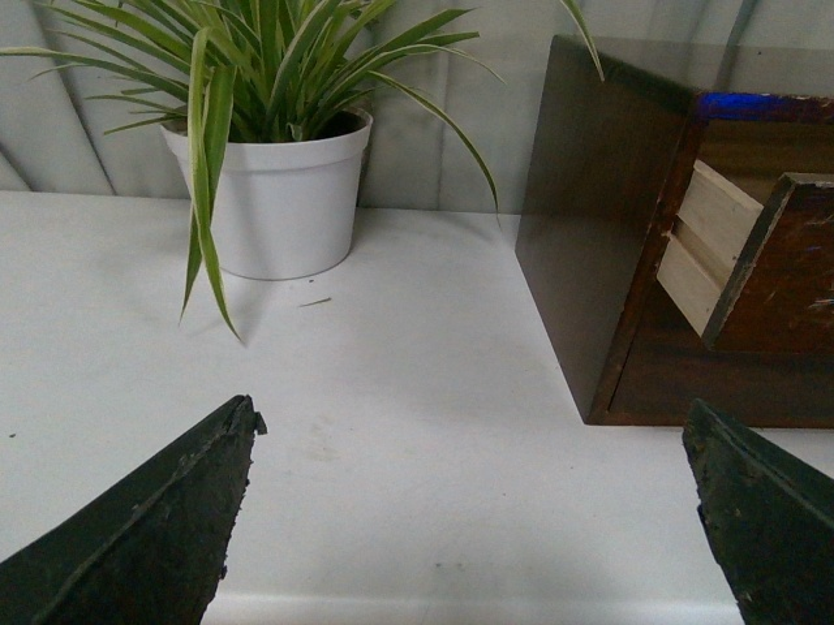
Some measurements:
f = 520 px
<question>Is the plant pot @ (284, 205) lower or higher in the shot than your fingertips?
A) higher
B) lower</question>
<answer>A</answer>
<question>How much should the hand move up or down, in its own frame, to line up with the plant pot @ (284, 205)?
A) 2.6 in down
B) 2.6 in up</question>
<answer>A</answer>
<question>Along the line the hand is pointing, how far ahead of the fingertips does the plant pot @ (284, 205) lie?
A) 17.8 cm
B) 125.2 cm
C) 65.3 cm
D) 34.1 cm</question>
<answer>D</answer>
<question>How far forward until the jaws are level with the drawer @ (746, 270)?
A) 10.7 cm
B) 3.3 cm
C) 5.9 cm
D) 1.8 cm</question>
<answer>A</answer>
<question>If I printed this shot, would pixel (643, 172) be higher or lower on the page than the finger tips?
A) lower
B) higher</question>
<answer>B</answer>
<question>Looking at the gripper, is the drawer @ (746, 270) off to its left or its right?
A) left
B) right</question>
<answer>B</answer>
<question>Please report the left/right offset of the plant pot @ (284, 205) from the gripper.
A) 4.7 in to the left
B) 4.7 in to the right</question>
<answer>A</answer>
